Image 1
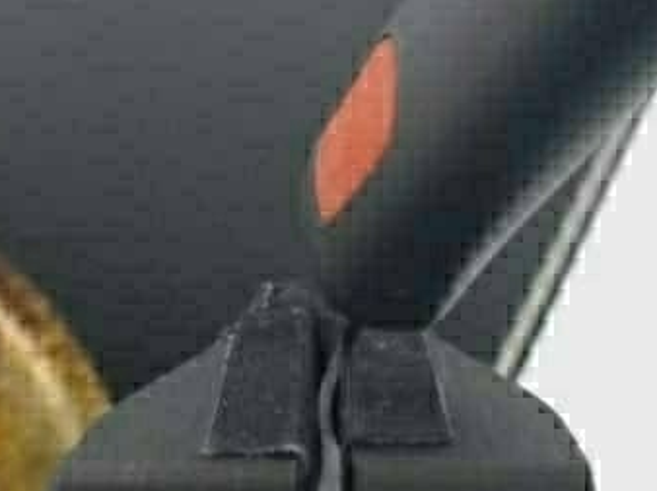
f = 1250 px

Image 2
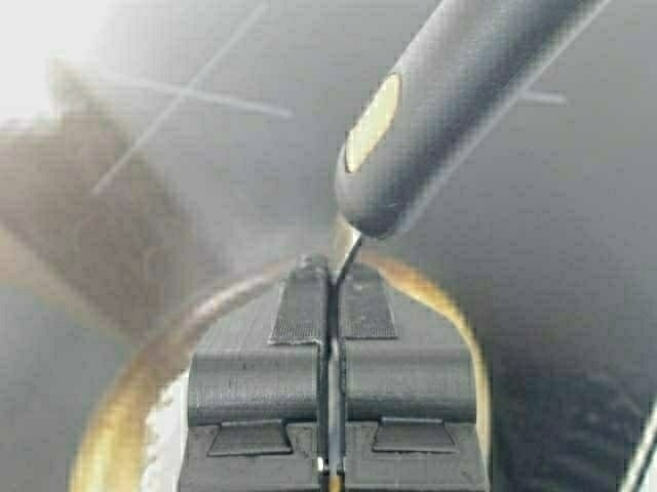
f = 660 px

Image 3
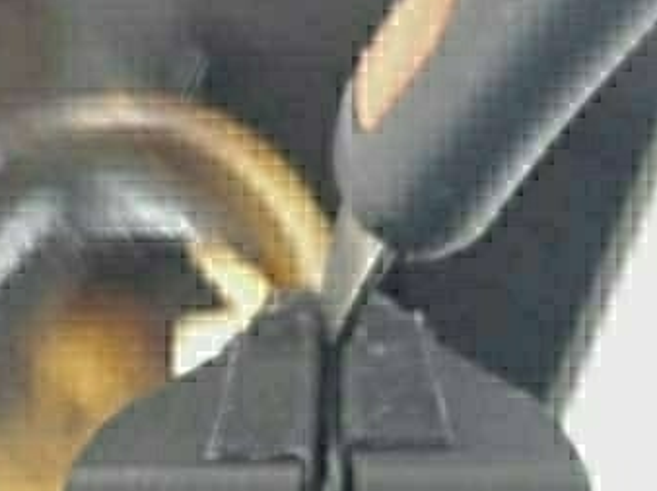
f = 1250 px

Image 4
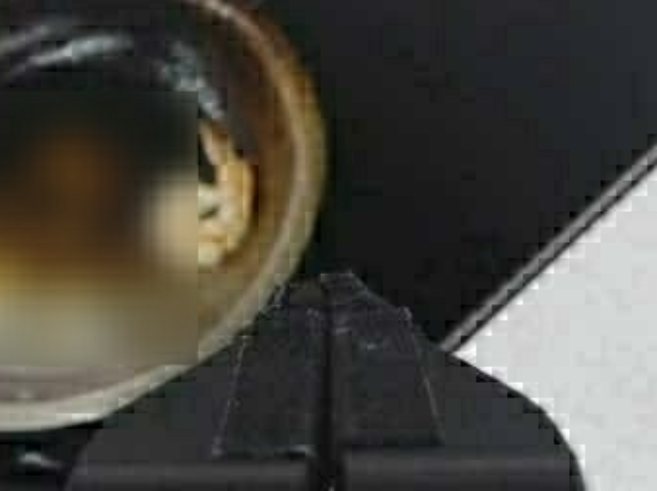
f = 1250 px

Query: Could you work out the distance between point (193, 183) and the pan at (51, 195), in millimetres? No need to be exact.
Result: 57
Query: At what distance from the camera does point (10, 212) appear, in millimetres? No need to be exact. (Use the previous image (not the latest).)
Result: 410
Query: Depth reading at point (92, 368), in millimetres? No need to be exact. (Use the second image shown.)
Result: 383
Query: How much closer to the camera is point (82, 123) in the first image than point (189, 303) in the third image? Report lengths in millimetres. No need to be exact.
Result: 64
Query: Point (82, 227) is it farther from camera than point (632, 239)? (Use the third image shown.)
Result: yes
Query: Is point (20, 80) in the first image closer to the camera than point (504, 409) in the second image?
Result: no
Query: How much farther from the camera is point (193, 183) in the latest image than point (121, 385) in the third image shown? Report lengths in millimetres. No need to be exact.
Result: 81
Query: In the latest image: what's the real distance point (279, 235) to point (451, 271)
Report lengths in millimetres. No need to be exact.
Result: 65
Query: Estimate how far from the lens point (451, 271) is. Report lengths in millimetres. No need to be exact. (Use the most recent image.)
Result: 464
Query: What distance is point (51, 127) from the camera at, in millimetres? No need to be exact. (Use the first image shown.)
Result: 340
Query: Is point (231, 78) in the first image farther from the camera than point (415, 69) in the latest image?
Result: no
